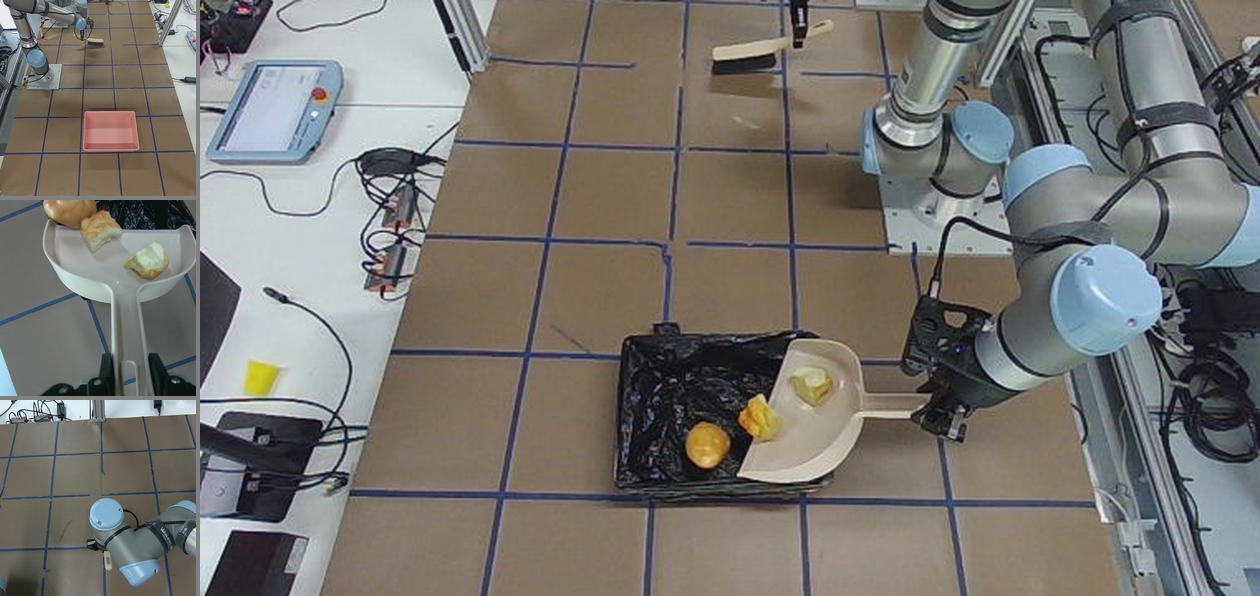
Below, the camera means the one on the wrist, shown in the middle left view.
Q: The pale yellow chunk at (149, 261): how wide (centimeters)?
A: It's about 5.0 centimeters across.
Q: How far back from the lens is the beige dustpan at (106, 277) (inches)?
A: About 10.4 inches.
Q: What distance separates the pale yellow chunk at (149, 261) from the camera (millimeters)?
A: Around 258 millimeters.
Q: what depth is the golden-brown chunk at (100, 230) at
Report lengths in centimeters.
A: Approximately 27.0 centimeters.
